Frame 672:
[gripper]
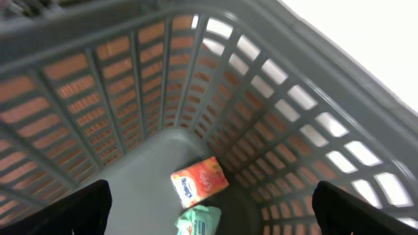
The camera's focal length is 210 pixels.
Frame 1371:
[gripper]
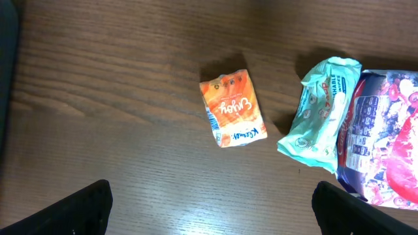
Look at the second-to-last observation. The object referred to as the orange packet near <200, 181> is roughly 7.6 cm long.
